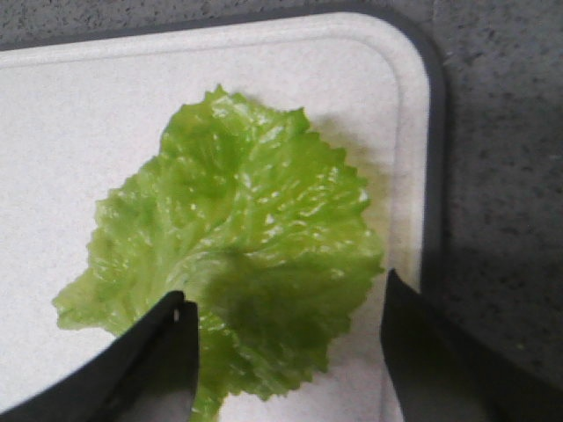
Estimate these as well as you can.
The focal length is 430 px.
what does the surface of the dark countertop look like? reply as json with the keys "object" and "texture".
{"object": "countertop", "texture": "speckled"}
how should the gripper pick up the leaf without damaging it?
pinch it gently with light force, since it's thin and tears easily.
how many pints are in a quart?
two pints
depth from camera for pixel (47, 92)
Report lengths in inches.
8.7
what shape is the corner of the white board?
rounded
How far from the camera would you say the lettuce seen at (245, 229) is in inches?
5.5
